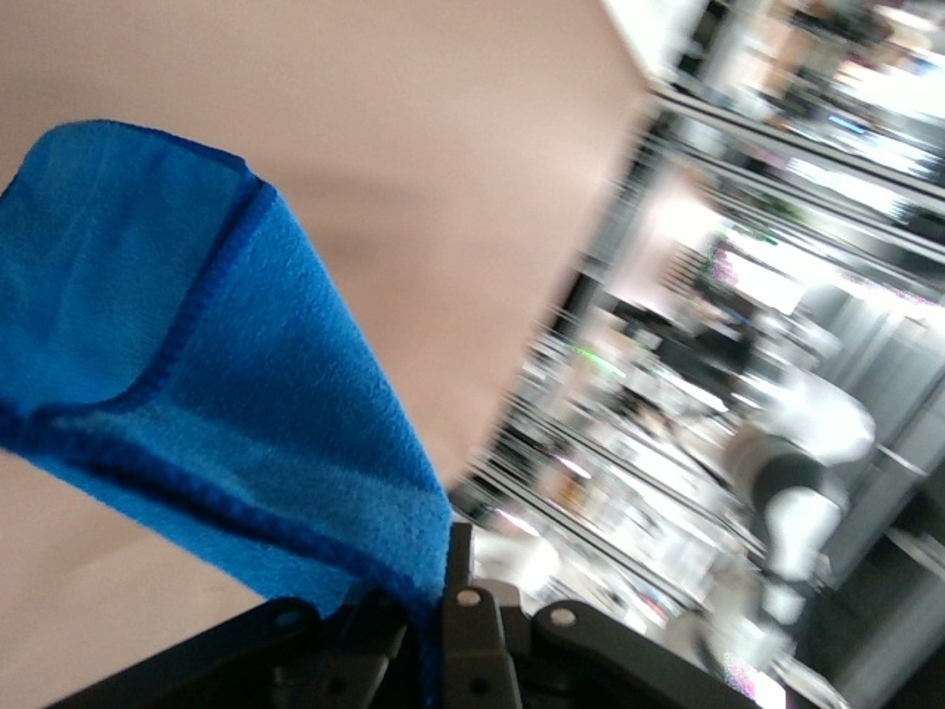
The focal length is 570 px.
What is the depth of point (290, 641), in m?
0.107
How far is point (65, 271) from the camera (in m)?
0.184
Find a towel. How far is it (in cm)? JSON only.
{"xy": [192, 375], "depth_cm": 18.6}
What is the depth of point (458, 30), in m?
0.702
